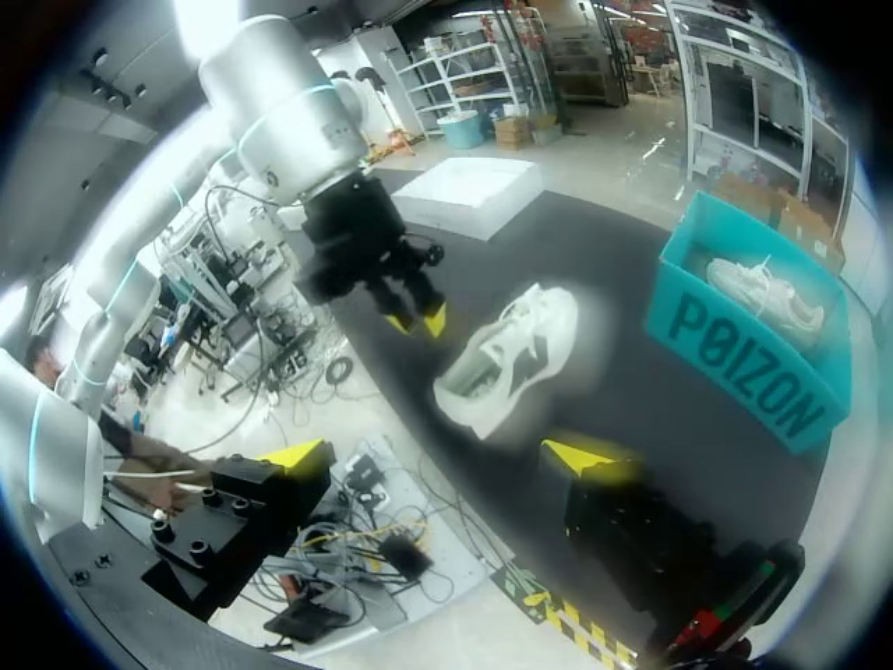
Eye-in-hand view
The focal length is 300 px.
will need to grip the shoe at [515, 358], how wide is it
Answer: 11.9 cm
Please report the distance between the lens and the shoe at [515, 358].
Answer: 39.1 cm
